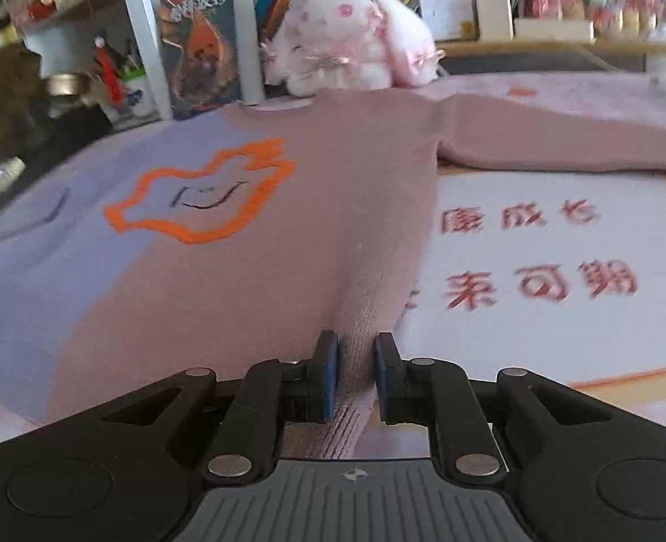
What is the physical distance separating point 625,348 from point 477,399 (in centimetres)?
10.5

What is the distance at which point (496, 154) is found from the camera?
0.930ft

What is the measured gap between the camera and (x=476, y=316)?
0.581ft

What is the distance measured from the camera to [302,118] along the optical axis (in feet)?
1.29

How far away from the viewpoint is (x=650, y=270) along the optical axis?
0.550ft

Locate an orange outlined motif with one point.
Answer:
(203, 199)

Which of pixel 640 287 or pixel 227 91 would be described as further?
pixel 227 91

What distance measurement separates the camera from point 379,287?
0.581 feet

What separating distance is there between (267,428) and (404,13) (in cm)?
52.5

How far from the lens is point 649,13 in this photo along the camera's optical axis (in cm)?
41.1

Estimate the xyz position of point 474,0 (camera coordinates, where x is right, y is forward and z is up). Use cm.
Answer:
(20.7, 50.7, 39.9)

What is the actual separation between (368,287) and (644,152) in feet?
0.79

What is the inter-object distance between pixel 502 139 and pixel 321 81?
301 millimetres

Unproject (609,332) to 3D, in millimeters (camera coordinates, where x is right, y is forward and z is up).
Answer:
(116, 149, -28)

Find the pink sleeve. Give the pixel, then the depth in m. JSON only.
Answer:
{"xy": [592, 148], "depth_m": 0.260}

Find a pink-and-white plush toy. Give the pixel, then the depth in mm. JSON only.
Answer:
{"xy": [350, 35], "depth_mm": 464}

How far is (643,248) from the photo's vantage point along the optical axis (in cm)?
18.1

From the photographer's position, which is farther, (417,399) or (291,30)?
(291,30)

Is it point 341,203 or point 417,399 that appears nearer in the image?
point 417,399

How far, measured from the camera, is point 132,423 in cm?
7.2
